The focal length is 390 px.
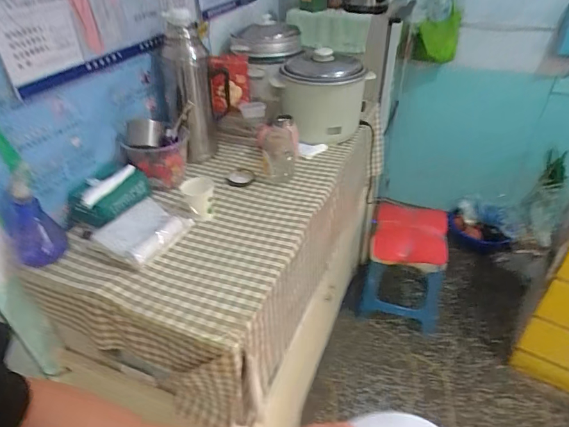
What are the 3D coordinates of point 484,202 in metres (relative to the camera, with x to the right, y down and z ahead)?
(1.028, -0.054, 1.987)

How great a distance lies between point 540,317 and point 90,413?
150.4cm

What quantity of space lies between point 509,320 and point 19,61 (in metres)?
1.945

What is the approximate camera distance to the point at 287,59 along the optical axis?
1178mm

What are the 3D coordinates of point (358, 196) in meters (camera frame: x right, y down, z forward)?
(0.262, -0.060, 1.367)

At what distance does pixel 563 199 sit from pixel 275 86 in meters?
1.594

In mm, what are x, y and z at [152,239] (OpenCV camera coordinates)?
(-270, 53, 787)

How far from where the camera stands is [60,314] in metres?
0.793

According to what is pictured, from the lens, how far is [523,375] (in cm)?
148.5

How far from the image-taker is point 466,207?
2.036 m

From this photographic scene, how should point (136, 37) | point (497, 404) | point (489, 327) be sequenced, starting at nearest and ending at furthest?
point (136, 37)
point (497, 404)
point (489, 327)

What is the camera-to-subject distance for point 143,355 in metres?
0.738

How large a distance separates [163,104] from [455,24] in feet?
3.799

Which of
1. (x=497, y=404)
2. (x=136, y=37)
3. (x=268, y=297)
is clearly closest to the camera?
(x=268, y=297)

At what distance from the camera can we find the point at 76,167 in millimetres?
898

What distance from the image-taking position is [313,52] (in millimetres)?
1176

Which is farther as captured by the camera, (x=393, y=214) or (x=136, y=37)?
(x=393, y=214)

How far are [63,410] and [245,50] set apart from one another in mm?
1173

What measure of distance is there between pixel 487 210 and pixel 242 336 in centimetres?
175.5

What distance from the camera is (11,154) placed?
2.411ft

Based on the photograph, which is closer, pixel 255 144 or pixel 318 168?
pixel 318 168

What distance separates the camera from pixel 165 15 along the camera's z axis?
3.527 ft
